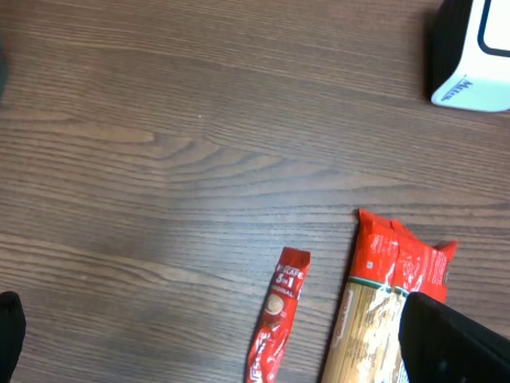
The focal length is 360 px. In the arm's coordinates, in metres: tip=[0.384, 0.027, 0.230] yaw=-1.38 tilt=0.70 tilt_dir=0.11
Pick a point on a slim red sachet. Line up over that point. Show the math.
Slim red sachet: at (265, 356)
Spot straight below the gripper: (188, 286)
Offset right in the picture ≈ 0.067 m
Offset up in the picture ≈ -0.057 m
Picture right, in the arm's axes = (cos(yaw), sin(yaw)) = (cos(-1.38), sin(-1.38)) = (0.190, -0.982)
Picture up, in the arm's axes = (-sin(yaw), cos(yaw)) = (0.982, 0.190)
Move = offset right × picture right + offset up × picture up = 0.067 × (0.190, -0.982) + (-0.057) × (0.982, 0.190) = (-0.043, -0.077) m
Target = tip + move = (0.384, 0.027) + (-0.043, -0.077) = (0.341, -0.050) m
Length of the move = √((-0.043)² + (-0.077)²) = 0.088 m
Lined up before the move (within 0.02 m)? 0.088 ≥ 0.02, so no
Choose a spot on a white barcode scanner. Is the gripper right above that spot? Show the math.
White barcode scanner: at (495, 30)
Spot straight below the gripper: (188, 286)
Offset right in the picture ≈ 0.270 m
Offset up in the picture ≈ 0.227 m
Picture right, in the arm's axes = (cos(yaw), sin(yaw)) = (cos(-1.38), sin(-1.38)) = (0.190, -0.982)
Picture up, in the arm's axes = (-sin(yaw), cos(yaw)) = (0.982, 0.190)
Move = offset right × picture right + offset up × picture up = 0.270 × (0.190, -0.982) + 0.227 × (0.982, 0.190) = (0.274, -0.222) m
Target = tip + move = (0.384, 0.027) + (0.274, -0.222) = (0.658, -0.195) m
Length of the move = √(0.274² + (-0.222)²) = 0.353 m
Lined up (within 0.02 m)? 0.353 ≥ 0.02, so no
